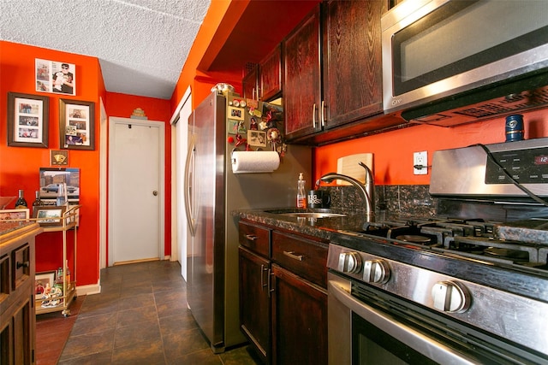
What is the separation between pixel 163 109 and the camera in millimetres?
4102

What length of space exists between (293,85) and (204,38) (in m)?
1.07

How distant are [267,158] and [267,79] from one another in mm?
785

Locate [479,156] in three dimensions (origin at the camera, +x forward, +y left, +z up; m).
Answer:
(1.01, -0.80, 0.10)

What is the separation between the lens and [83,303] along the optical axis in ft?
8.25

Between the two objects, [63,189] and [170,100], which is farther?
[170,100]

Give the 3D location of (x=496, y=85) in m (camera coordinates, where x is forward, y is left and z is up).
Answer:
(0.81, -0.69, 0.30)

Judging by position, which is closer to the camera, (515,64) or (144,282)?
(515,64)

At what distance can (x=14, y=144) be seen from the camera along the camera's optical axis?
2479mm

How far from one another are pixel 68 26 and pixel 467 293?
3.25 m

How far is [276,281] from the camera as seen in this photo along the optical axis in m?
1.32

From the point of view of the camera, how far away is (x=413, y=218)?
3.66ft

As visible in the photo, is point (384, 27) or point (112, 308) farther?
point (112, 308)

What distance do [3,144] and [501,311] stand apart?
143 inches

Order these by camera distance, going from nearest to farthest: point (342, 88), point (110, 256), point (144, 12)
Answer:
1. point (342, 88)
2. point (144, 12)
3. point (110, 256)

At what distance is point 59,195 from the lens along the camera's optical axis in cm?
257

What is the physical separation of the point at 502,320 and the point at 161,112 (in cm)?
443

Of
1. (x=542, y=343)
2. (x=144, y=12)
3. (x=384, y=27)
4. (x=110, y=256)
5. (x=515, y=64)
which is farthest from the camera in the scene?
(x=110, y=256)

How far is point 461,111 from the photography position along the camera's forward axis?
1.00m

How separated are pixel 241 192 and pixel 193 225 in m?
0.59

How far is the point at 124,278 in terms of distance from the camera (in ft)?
10.4

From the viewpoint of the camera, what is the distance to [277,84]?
199cm

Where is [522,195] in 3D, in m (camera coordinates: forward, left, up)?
(0.89, -0.85, -0.04)
